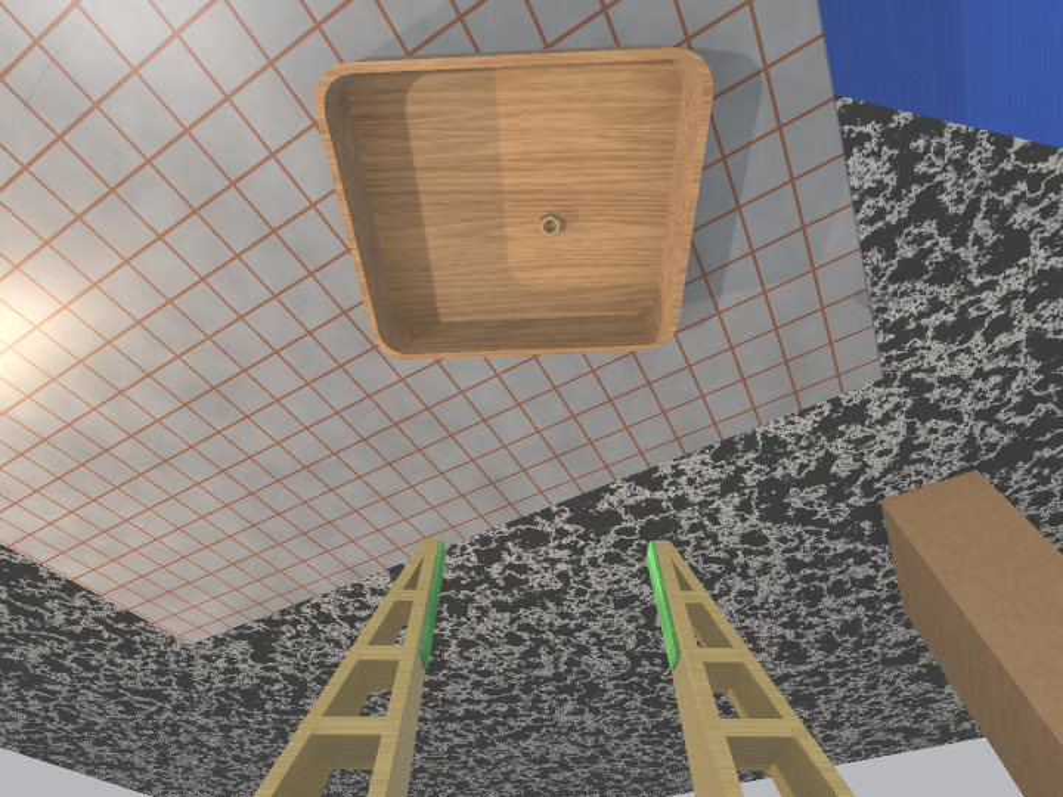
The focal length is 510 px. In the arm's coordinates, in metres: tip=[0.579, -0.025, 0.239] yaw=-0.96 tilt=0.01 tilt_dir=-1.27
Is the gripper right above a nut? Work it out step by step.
Nut: pixel (552, 230)
Spot straight below the gripper: (531, 222)
Offset right in the picture ≈ 0.015 m
Offset up in the picture ≈ -0.005 m
Picture right, in the arm's axes = (cos(yaw), sin(yaw)) = (cos(-0.96), sin(-0.96)) = (0.574, -0.819)
Picture up, in the arm's axes = (-sin(yaw), cos(yaw)) = (0.819, 0.574)
Move = offset right · picture right + offset up · picture up = 0.015 · (0.574, -0.819) + (-0.005) · (0.819, 0.574) = (0.005, -0.015) m
New position = tip + move = (0.579, -0.025) + (0.005, -0.015) = (0.584, -0.040) m
Distance to move = √(0.005² + (-0.015)²) = 0.016 m
Lined up (within 0.02 m)? 0.016 < 0.02, so yes
